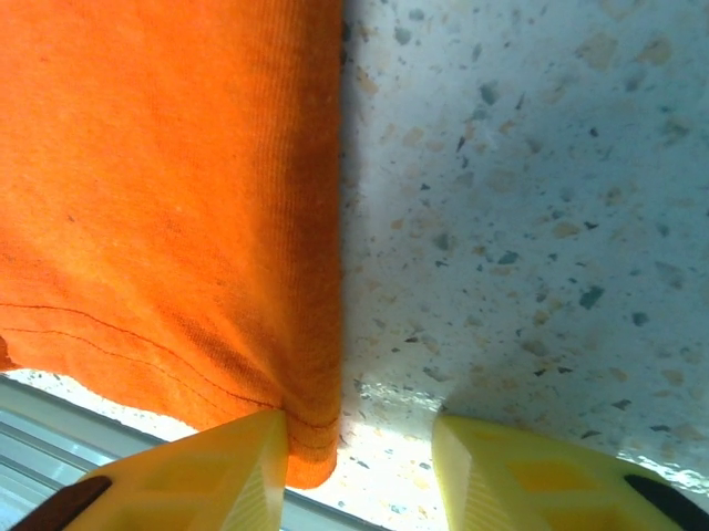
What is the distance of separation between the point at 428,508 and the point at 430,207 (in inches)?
2.97

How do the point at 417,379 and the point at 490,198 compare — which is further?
the point at 417,379

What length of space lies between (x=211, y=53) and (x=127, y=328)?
7.6 centimetres

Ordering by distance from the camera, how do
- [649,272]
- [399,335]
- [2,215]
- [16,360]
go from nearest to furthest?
[649,272], [399,335], [2,215], [16,360]

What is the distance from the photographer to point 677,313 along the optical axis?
0.203 ft

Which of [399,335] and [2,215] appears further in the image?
[2,215]

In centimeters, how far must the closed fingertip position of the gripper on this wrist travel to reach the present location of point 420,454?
1.4

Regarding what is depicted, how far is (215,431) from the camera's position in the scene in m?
0.08

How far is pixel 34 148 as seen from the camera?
0.310ft

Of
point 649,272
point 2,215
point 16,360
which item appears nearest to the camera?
point 649,272

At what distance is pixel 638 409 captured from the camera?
7.1cm

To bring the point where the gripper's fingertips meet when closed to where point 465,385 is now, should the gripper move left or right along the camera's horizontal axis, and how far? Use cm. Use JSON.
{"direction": "right", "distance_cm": 1.9}

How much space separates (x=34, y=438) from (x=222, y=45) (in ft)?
0.64

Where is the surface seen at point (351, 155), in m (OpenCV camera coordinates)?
(-0.001, -0.019, 0.070)

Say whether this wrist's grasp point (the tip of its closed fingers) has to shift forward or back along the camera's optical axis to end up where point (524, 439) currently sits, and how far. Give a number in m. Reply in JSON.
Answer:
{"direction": "back", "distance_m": 0.019}

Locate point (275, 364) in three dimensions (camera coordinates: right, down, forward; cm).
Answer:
(-1.7, 2.0, 9.2)

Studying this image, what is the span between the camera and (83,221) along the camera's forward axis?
0.10 m

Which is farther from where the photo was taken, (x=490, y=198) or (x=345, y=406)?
(x=345, y=406)

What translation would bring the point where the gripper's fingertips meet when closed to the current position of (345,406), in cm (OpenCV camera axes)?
(-0.4, -0.4, 0.5)

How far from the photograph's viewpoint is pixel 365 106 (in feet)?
0.21

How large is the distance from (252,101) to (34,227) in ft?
0.26

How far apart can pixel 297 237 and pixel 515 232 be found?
0.04m

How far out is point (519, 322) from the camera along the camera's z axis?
2.84 inches

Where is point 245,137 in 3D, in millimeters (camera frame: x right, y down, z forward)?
(-18, -21, 70)

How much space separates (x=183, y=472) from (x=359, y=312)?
41 millimetres

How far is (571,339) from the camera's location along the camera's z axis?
0.229ft

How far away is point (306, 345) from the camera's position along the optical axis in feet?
0.28
